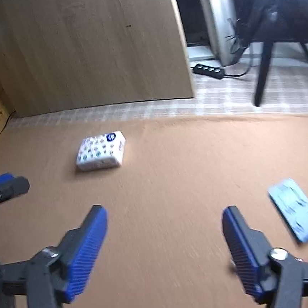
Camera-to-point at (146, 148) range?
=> approx. 13.6in
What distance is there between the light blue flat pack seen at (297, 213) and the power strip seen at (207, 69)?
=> approx. 12.5in
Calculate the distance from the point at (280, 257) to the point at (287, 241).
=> approx. 6.8in
